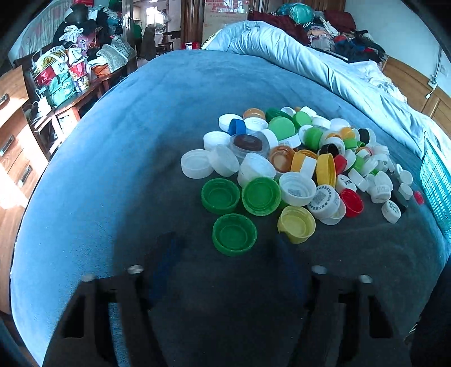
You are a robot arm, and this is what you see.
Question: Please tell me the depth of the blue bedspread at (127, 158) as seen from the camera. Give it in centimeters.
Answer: roughly 16.9 centimeters

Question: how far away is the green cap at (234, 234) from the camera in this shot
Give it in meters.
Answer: roughly 0.117 meters

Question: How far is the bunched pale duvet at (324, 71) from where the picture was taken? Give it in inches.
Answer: roughly 19.7 inches

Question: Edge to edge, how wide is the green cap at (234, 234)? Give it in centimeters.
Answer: roughly 3.0 centimeters

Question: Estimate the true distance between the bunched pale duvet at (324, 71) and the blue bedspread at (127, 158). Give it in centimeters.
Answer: roughly 76.9 centimeters

